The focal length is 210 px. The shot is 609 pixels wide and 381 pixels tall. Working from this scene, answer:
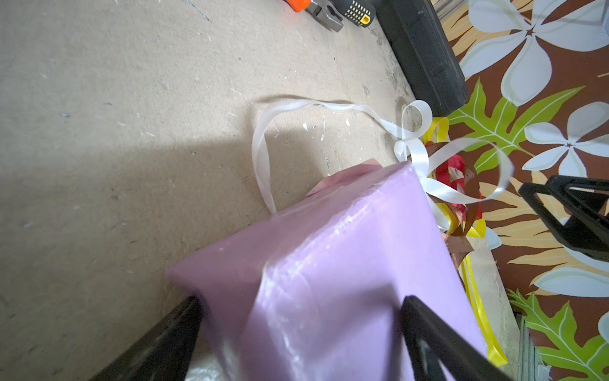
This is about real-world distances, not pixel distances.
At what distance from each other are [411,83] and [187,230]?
463 millimetres

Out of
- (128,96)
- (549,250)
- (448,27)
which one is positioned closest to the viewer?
(128,96)

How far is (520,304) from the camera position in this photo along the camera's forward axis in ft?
1.735

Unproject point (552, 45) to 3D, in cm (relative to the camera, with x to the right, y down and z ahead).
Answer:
(50.2, -26.9, 42.7)

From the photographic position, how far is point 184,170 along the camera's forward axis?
124 mm

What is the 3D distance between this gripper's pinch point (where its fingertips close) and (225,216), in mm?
69

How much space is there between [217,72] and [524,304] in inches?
31.14

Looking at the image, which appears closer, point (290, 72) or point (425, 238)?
point (425, 238)

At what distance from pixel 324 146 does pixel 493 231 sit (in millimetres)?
590

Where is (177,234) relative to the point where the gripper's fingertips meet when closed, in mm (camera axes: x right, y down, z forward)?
(-67, -28, 18)

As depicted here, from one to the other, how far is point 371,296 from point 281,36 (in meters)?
0.228

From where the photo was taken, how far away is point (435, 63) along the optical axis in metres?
0.382

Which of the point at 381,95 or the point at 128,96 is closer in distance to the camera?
the point at 128,96

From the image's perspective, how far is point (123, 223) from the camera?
0.101m

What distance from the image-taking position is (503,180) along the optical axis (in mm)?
512

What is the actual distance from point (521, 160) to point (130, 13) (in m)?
0.701

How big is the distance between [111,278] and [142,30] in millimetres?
132

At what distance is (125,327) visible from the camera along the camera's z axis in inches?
3.64

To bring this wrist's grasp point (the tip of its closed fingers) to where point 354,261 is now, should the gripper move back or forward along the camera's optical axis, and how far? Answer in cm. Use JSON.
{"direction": "back", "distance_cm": 1.9}

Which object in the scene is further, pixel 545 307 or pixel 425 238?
pixel 545 307

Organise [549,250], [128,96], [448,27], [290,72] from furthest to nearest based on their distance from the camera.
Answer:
[448,27] > [549,250] > [290,72] > [128,96]

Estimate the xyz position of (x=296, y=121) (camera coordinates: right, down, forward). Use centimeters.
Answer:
(-0.6, -5.7, 19.4)

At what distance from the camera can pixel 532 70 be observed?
1.482 feet

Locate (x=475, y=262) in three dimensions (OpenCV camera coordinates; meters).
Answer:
(0.332, 0.132, 0.409)

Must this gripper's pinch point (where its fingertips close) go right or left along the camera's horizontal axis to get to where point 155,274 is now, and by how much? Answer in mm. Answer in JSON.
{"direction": "left", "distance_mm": 72}

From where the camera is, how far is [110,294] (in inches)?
3.64

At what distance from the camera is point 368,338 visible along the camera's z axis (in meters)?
0.074
